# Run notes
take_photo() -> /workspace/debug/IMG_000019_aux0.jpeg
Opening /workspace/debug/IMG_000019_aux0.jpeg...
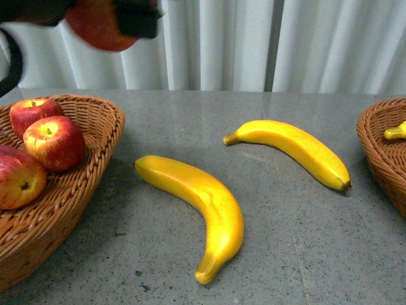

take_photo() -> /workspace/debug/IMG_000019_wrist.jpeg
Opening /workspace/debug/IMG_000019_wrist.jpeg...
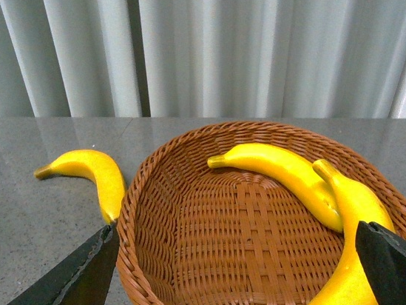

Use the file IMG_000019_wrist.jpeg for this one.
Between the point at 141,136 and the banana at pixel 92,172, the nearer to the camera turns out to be the banana at pixel 92,172.
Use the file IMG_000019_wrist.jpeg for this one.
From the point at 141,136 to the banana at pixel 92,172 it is 176 millimetres.
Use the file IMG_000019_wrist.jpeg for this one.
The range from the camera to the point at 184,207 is 341 millimetres.
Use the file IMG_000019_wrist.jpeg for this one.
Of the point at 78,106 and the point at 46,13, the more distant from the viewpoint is the point at 78,106.
